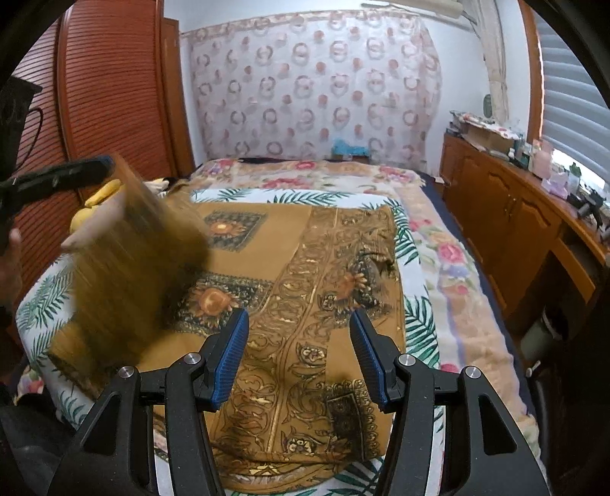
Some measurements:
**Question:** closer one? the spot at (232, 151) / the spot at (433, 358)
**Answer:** The spot at (433, 358).

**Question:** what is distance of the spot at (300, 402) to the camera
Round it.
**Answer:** 0.13 m.

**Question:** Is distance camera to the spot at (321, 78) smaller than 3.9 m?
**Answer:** Yes.

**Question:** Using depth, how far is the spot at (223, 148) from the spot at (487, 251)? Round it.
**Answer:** 2.38 m.

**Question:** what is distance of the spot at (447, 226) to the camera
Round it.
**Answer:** 0.81 m.

